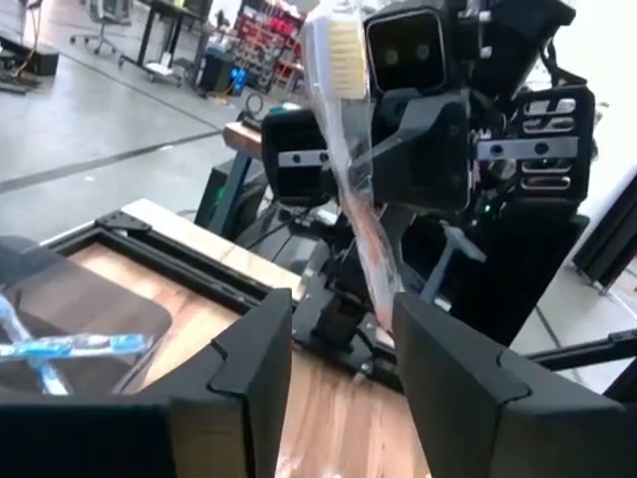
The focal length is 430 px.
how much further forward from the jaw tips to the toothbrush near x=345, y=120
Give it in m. 0.058 metres
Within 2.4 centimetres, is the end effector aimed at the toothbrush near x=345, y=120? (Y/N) N
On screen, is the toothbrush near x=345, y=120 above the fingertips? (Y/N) Y
